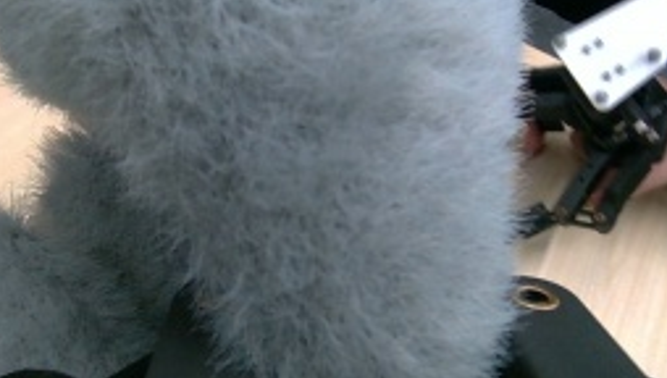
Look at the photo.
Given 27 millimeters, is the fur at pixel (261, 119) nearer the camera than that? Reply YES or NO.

NO

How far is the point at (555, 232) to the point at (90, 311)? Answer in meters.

Roughly 0.384 meters in a straight line.

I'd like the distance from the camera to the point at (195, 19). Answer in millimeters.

Around 60 millimeters.

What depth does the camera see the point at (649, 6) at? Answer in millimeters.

Depth: 329 millimeters.

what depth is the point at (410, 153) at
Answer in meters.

0.065 meters.

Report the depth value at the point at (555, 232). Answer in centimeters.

Roughly 42.0 centimeters from the viewpoint.

